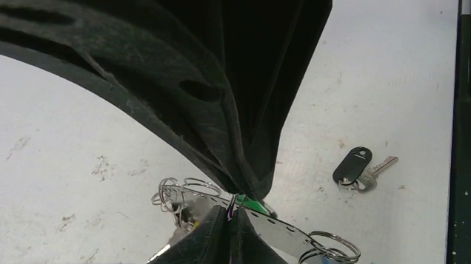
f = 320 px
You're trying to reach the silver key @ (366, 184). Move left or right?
Right.

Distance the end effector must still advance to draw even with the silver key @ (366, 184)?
4.0 in.

